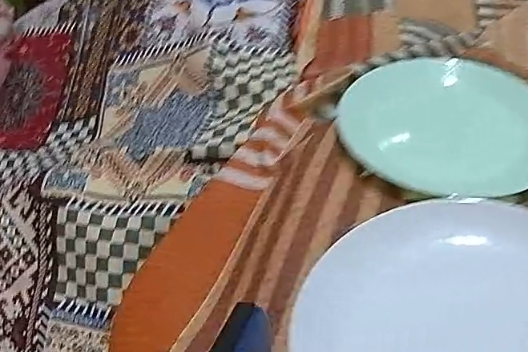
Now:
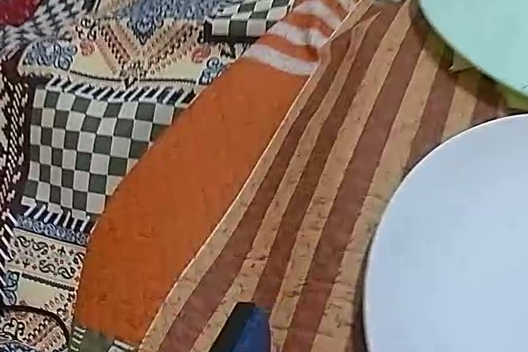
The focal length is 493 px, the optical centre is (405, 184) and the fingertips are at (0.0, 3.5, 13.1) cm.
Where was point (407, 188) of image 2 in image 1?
[320, 268]
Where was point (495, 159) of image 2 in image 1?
[387, 241]
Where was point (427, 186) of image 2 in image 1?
[336, 265]
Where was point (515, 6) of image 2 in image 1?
[420, 111]
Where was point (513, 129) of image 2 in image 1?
[400, 217]
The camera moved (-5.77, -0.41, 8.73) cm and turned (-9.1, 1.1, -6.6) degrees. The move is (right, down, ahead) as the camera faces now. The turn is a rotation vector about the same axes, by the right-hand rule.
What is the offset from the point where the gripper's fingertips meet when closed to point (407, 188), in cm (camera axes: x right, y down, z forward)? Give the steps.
In image 1: (320, 268)
Lens distortion: small
Corrected for the turn = (320, 268) rotated by (9.1, -1.1, 6.6) degrees = (307, 179)
Shift in x = 307 − 407 = -100 px
Pixels from centre = 307 − 405 = -98 px
Depth = (focal length × move right − pixels from centre × move ahead) ÷ shift = (493 × (-5.77) − (-98) × 8.73) ÷ (-100) = (-2844.61 − (-855.54)) ÷ (-100) = -1989.07 ÷ (-100) = 19.9 cm
Right of the camera = (x − centre x) × depth ÷ focal length = (407 − 405) × 19.9 ÷ 493 = 0.1 cm
Down from the camera = (y − centre y) × depth ÷ focal length = (188 − 184) × 19.9 ÷ 493 = 0.2 cm
Offset = (right, down, depth) − fingertips = (0.1, 0.2, 19.9) − (0.0, 3.5, 13.1) = (0.1, -3.3, 6.8) cm
Between the fingers? no
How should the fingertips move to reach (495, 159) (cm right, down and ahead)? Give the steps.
In image 1: (387, 241)
Lens distortion: small
Corrected for the turn = (387, 241) rotated by (9.1, -1.1, 6.6) degrees = (376, 160)
Shift in x = 376 − 495 = -119 px
Pixels from centre = 376 − 405 = -29 px
Depth = (focal length × move right − pixels from centre × move ahead) ÷ shift = (493 × (-5.77) − (-29) × 8.73) ÷ (-119) = (-2844.61 − (-253.17)) ÷ (-119) = -2591.44 ÷ (-119) = 21.8 cm
Right of the camera = (x − centre x) × depth ÷ focal length = (495 − 405) × 21.8 ÷ 493 = 4.0 cm
Down from the camera = (y − centre y) × depth ÷ focal length = (159 − 184) × 21.8 ÷ 493 = -1.1 cm
Offset = (right, down, depth) − fingertips = (4.0, -1.1, 21.8) − (0.0, 3.5, 13.1) = (4.0, -4.6, 8.7) cm
Between the fingers? no
